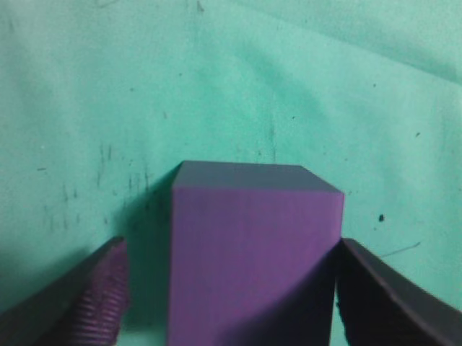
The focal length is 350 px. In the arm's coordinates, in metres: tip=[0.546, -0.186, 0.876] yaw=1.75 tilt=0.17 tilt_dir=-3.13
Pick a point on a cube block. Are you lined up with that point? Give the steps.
Cube block: pixel (254, 252)
Where the gripper would land: (229, 234)
Offset right in the image ≈ 0.008 m
Offset up in the image ≈ -0.003 m
Image right, in the arm's axes = (cos(yaw), sin(yaw)) = (cos(1.75), sin(1.75)) = (-0.178, 0.984)
Image up, in the arm's axes = (-sin(yaw), cos(yaw)) = (-0.984, -0.178)
Move = offset right × image right + offset up × image up = 0.008 × (-0.178, 0.984) + (-0.003) × (-0.984, -0.178) = (0.002, 0.008) m
Goal = tip + move = (0.546, -0.186) + (0.002, 0.008) = (0.548, -0.178) m
Distance to move = √(0.002² + 0.008²) = 0.008 m
Lined up (within 0.02 m)? 0.008 < 0.02, so yes
